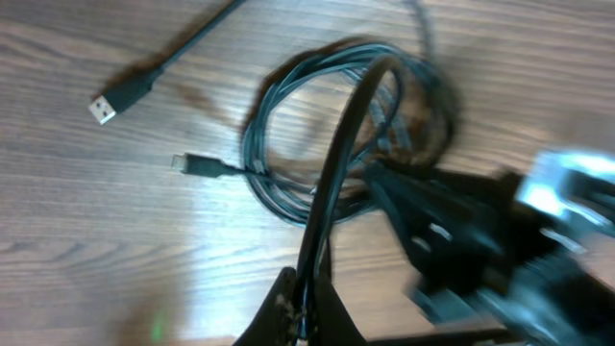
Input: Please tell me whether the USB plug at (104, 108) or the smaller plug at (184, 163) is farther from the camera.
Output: The smaller plug is deeper.
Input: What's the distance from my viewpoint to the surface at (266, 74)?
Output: About 0.198 metres.
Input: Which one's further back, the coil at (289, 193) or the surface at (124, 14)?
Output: The coil at (289, 193) is further.
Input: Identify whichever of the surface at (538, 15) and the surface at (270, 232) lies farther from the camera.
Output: The surface at (270, 232) is deeper.
